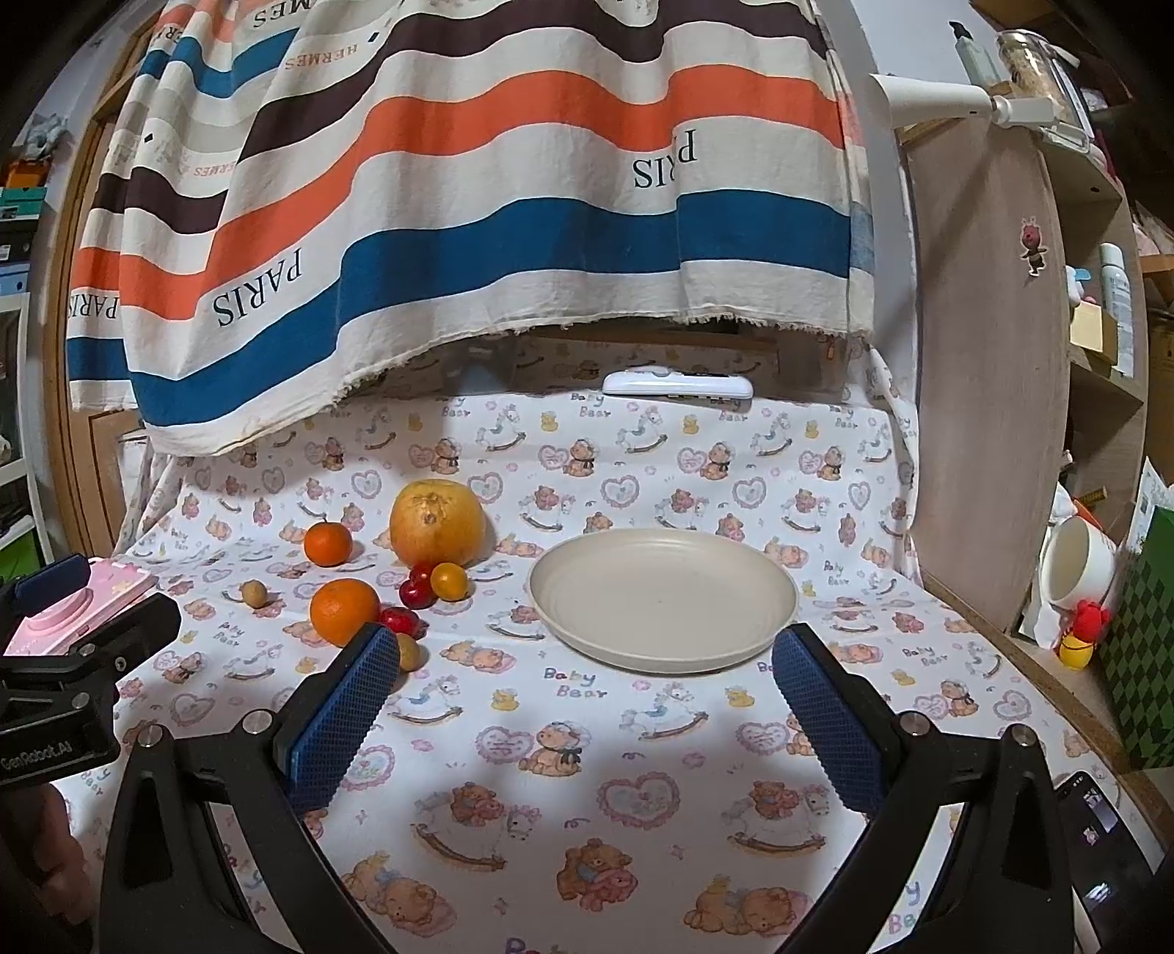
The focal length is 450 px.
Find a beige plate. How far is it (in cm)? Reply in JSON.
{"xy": [646, 601], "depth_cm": 33.0}
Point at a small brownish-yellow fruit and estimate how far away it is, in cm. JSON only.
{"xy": [254, 594], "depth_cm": 28.7}
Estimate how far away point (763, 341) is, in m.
0.528
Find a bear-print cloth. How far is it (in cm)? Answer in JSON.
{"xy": [532, 793], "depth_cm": 16.9}
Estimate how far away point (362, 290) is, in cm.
29.3
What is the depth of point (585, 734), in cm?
20.8
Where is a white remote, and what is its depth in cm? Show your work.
Position in the image: (642, 382)
Edge pixels: (604, 379), (751, 385)
Span in pixels = √((751 - 604)² + (385 - 379)²) = 147 px
Actual span ≈ 13.9 cm
Depth = focal length × actual span / span in pixels = 450 × 13.9 / 147 = 42.6 cm
